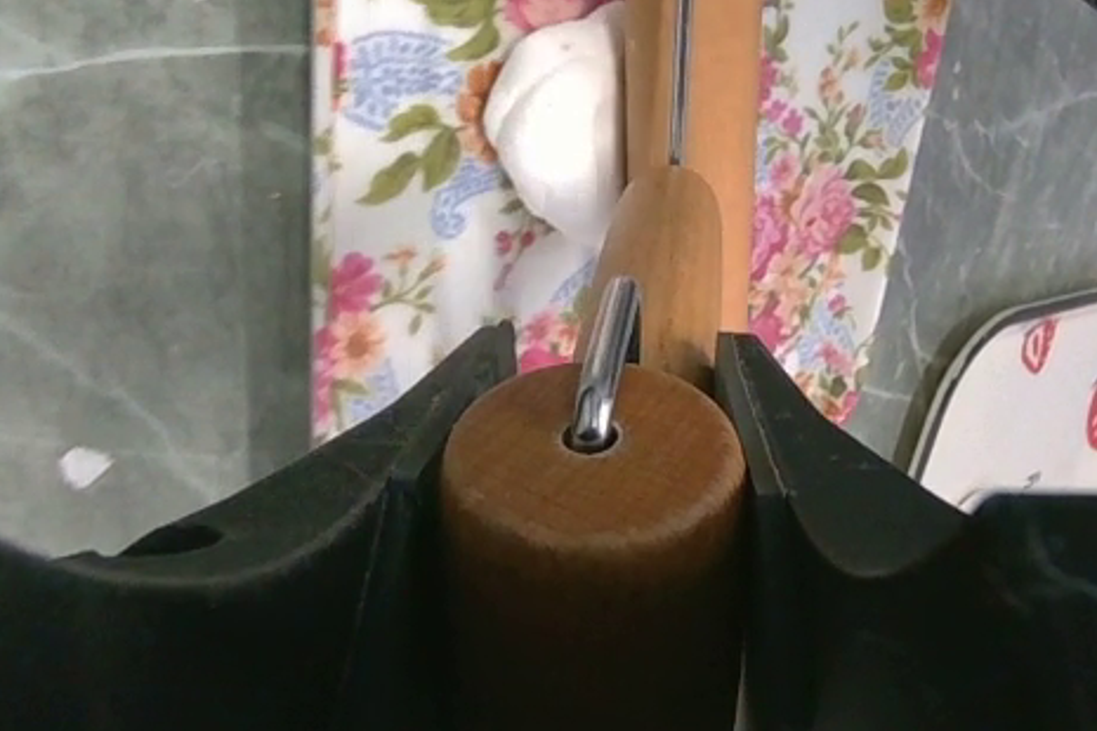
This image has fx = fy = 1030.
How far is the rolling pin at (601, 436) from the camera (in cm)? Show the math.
Real span ≈ 2.8 cm
Endpoints: (448, 438), (733, 435)
Apparent span = √((733 − 448)² + (438 − 435)²) = 285 px
Distance = focal length × real span ÷ apparent span = 1030 × 2.8 ÷ 285 = 10.1 cm
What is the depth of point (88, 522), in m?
0.220
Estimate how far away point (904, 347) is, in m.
0.433
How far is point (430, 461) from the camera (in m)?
0.098
